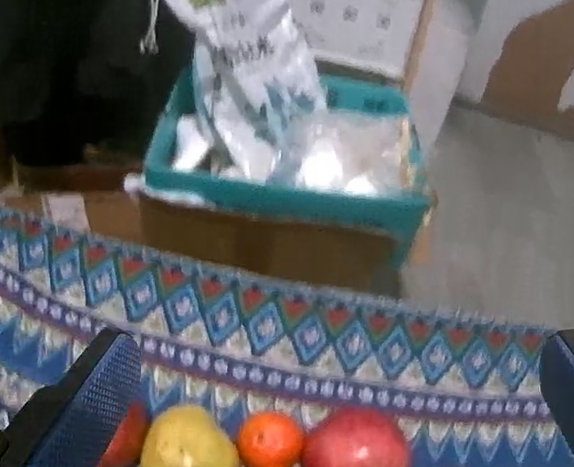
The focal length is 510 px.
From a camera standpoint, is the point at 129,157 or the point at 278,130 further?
the point at 129,157

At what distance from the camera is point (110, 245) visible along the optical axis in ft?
1.42

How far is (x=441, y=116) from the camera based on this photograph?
119.8 centimetres

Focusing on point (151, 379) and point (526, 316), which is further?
point (526, 316)

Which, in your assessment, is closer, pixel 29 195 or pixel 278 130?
pixel 278 130

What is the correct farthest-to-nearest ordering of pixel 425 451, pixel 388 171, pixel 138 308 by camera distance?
pixel 388 171
pixel 138 308
pixel 425 451

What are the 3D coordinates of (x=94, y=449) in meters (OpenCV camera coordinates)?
(-0.039, 0.043, 0.090)

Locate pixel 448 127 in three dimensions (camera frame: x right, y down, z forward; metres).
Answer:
(0.516, -0.337, 1.539)

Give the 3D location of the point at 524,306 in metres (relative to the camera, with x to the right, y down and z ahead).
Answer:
(0.504, 0.164, 0.995)

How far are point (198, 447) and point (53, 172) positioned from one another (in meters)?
0.73

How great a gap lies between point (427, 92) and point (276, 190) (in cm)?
73.4

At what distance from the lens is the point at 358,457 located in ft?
0.94

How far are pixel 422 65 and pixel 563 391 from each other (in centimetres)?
113.8

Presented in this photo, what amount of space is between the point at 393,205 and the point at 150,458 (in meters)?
0.41

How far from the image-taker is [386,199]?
0.59 m

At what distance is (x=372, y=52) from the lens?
77.5 cm

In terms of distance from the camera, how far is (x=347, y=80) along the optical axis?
786 millimetres

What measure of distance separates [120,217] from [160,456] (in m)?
0.59

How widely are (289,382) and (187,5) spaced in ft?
1.41

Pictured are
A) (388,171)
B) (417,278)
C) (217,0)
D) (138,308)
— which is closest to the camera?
(138,308)

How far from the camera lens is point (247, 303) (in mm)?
416

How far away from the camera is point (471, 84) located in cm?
161.0

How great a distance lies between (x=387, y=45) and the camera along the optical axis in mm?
764
